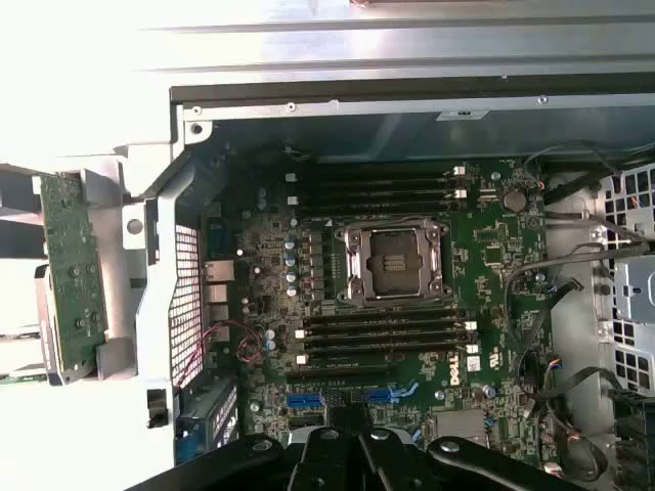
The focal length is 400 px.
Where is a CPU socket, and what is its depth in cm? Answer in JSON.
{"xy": [394, 262], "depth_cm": 36.0}
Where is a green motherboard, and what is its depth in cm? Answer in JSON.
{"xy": [491, 256], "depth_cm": 36.5}
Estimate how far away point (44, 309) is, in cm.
29.2
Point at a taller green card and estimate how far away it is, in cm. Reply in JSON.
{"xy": [69, 271], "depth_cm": 30.9}
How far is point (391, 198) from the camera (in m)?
0.36
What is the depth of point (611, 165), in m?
0.36
